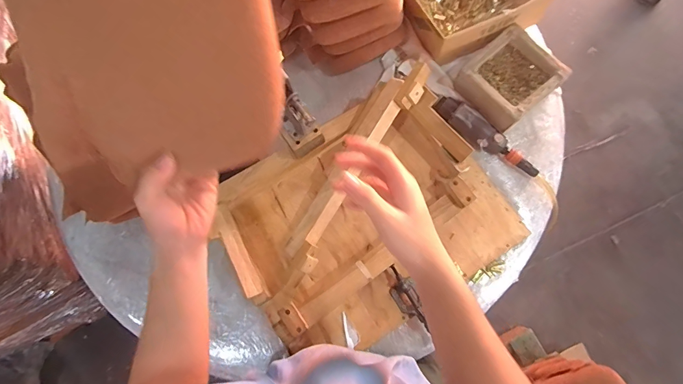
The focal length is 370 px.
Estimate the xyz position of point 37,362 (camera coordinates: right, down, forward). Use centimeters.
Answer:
(-119.0, 66.7, 144.4)

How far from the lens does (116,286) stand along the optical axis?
764 millimetres

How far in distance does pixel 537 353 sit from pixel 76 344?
5.988 ft

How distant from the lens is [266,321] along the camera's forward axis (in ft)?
2.416

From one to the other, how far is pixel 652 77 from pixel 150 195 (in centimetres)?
218.5

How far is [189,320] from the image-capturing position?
44.7cm

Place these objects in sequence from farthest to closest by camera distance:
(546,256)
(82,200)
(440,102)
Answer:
(546,256)
(440,102)
(82,200)

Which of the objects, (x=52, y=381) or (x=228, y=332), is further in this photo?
(x=52, y=381)

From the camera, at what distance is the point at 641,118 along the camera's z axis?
5.408ft

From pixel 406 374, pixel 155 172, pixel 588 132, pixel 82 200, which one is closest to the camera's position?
pixel 155 172

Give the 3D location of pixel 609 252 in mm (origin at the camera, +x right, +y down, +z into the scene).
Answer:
(1090, 247, 1502)

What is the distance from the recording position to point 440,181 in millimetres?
776

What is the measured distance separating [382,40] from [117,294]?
773 mm

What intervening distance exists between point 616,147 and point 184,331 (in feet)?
6.452

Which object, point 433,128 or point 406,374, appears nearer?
point 406,374

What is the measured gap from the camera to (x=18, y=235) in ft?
3.018

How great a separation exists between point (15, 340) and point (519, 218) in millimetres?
1539

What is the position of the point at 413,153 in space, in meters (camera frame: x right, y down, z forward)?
(0.157, -0.084, 0.807)

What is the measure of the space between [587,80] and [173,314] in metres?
2.051

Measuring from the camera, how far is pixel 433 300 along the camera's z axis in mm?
406

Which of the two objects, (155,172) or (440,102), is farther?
(440,102)

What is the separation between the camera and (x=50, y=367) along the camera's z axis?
153.9 centimetres

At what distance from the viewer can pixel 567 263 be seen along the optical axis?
4.942 feet
